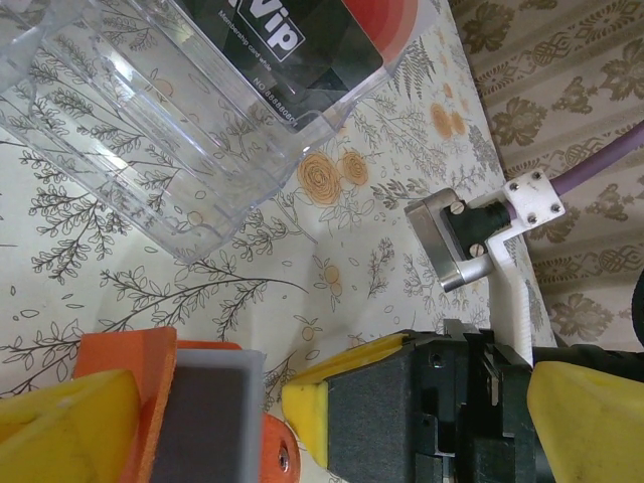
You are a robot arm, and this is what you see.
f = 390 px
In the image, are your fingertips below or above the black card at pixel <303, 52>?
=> Below
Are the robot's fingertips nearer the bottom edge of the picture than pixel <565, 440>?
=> No
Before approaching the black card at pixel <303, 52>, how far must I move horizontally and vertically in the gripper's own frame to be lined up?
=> Left by 11 millimetres / up by 72 millimetres
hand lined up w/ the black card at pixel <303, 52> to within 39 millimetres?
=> No
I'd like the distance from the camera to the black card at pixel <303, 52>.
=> 161 millimetres
